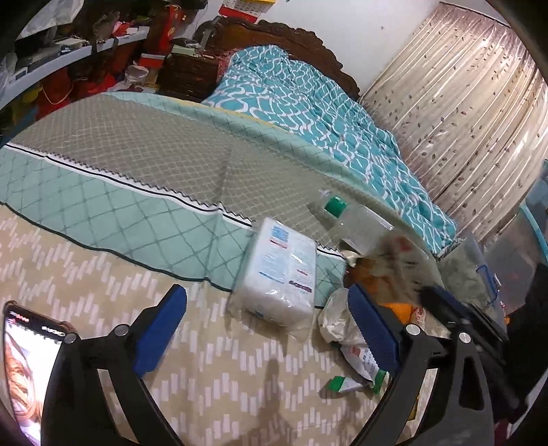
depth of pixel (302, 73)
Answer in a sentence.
The depth at pixel (302, 73) is 145.0 cm.
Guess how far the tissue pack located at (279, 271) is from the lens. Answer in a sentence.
Judging by eye, the tissue pack located at (279, 271) is 16.9 cm from the camera.
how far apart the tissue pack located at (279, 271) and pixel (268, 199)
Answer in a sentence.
In the real scene, the tissue pack located at (279, 271) and pixel (268, 199) are separated by 14.8 cm, point to point.
